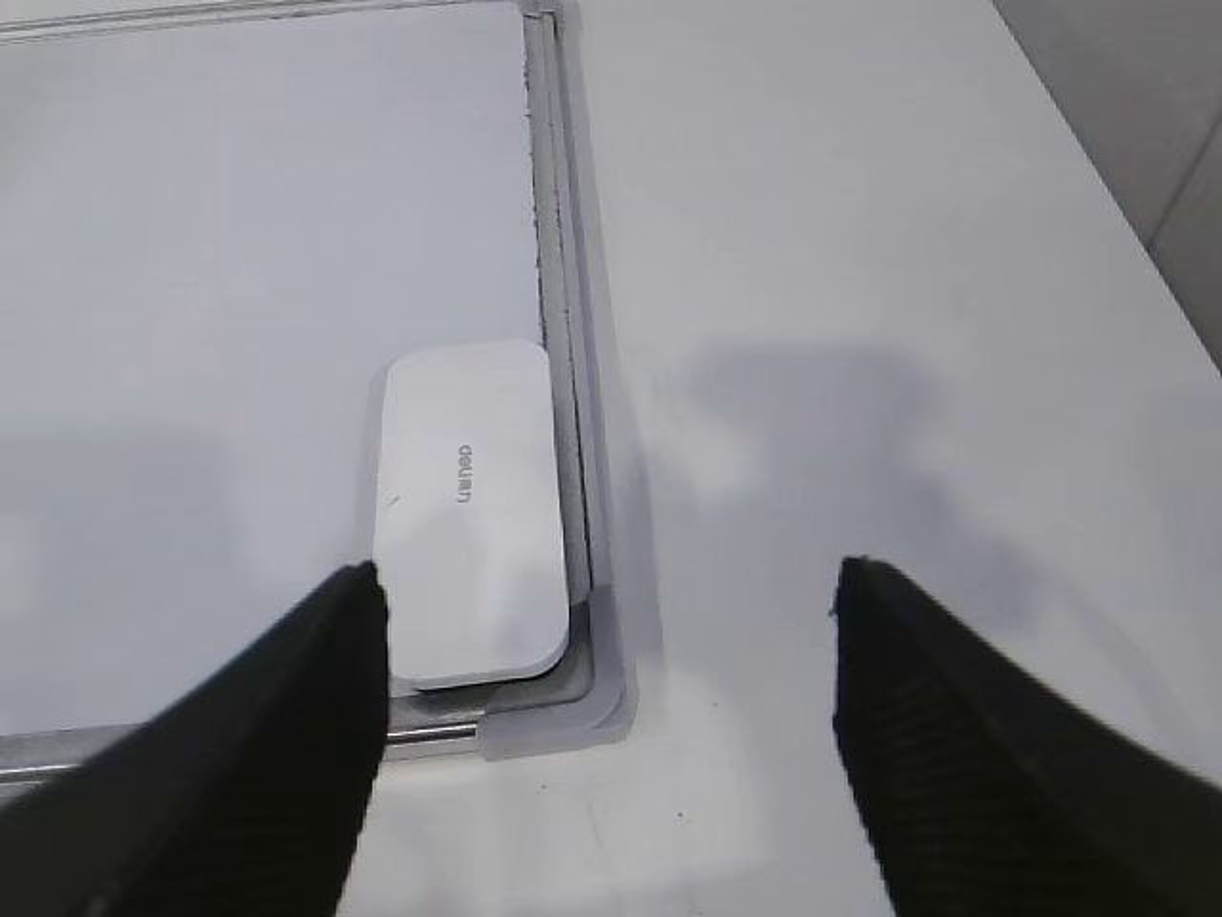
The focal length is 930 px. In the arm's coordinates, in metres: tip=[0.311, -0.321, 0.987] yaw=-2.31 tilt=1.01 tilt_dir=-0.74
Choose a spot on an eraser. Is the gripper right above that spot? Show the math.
Eraser: pixel (472, 507)
Where the gripper would land: (594, 862)
Gap right in the picture ≈ -0.041 m
Gap up in the picture ≈ 0.103 m
Picture right, in the arm's axes = (cos(yaw), sin(yaw)) = (cos(-2.31), sin(-2.31)) = (-0.674, -0.739)
Picture up, in the arm's axes = (-sin(yaw), cos(yaw)) = (0.739, -0.674)
Move = gap right × picture right + gap up × picture up = -0.041 × (-0.674, -0.739) + 0.103 × (0.739, -0.674) = (0.104, -0.039) m
Target = tip + move = (0.311, -0.321) + (0.104, -0.039) = (0.415, -0.360) m
Distance to move = √(0.104² + (-0.039)²) = 0.111 m
Lined up (within 0.02 m)? 0.111 ≥ 0.02, so no
